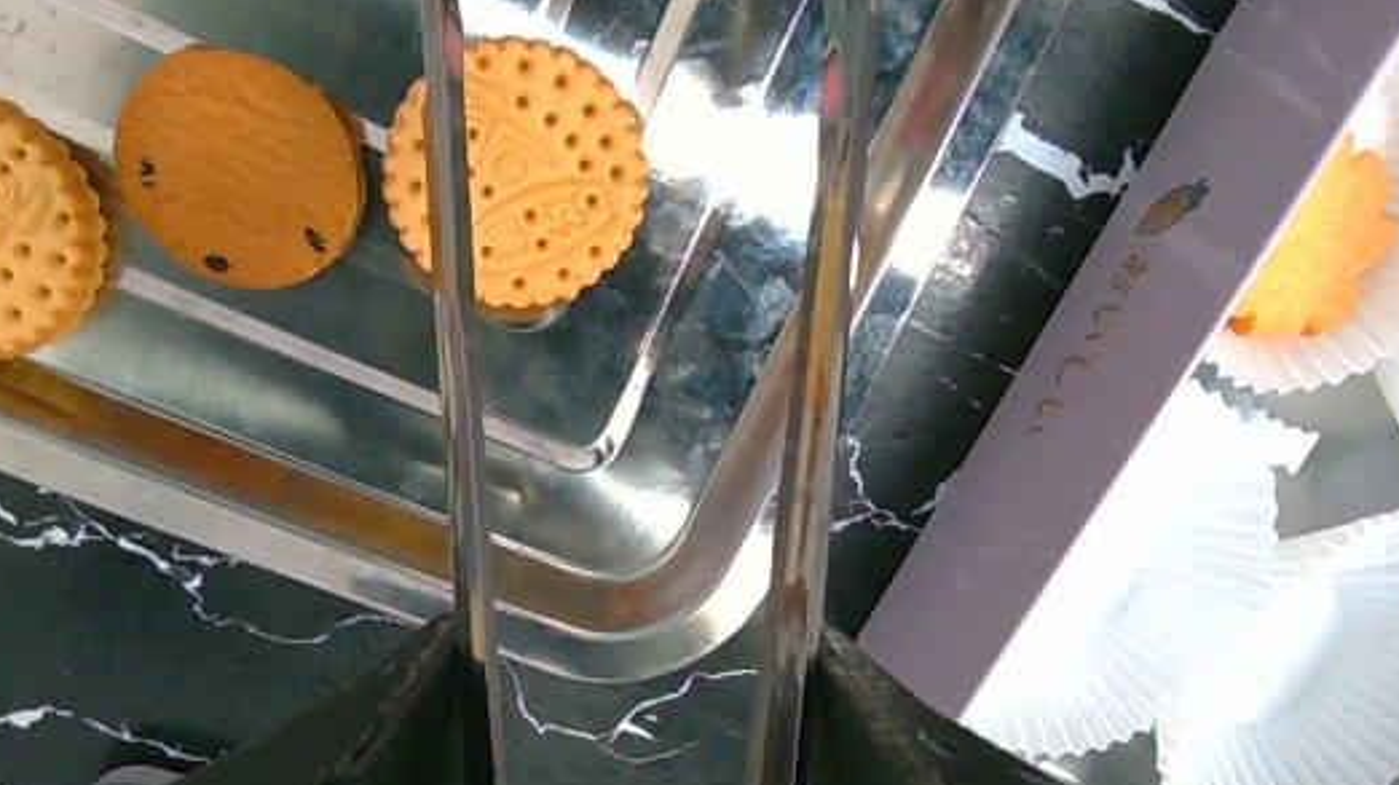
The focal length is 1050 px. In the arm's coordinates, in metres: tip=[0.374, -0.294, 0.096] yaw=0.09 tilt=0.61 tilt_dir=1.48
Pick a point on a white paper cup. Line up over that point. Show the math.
White paper cup: pixel (1314, 705)
Spot straight below the gripper: (604, 503)
Gap right in the image ≈ 0.171 m
Gap up in the image ≈ -0.051 m
Image right, in the arm's axes = (cos(yaw), sin(yaw)) = (cos(0.09), sin(0.09)) = (0.996, 0.090)
Image up, in the arm's axes = (-sin(yaw), cos(yaw)) = (-0.090, 0.996)
Move = gap right × image right + gap up × image up = 0.171 × (0.996, 0.090) + (-0.051) × (-0.090, 0.996) = (0.175, -0.035) m
Target = tip + move = (0.374, -0.294) + (0.175, -0.035) = (0.549, -0.329) m
Length of the move = √(0.175² + (-0.035)²) = 0.178 m
Lined up before the move (within 0.02 m)? 0.178 ≥ 0.02, so no
